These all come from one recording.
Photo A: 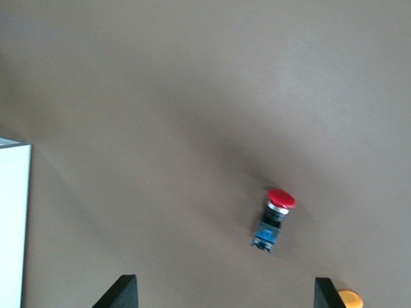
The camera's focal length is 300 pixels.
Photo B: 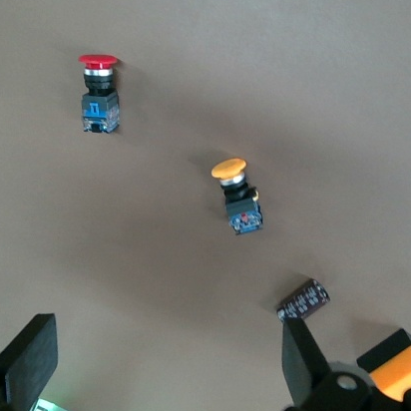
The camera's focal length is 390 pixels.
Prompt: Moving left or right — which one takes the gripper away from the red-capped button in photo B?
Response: Right

